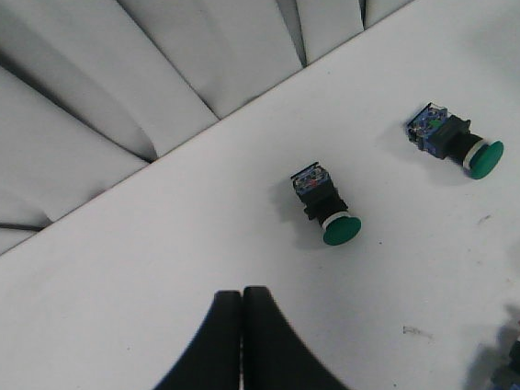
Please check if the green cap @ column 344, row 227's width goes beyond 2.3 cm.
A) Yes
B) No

A

